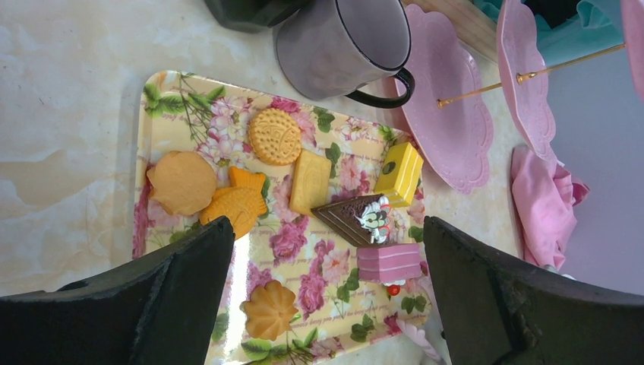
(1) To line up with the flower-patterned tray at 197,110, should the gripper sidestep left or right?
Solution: left
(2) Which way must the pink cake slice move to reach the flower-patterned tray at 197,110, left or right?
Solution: left
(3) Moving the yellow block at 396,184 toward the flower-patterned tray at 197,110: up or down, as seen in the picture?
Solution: up
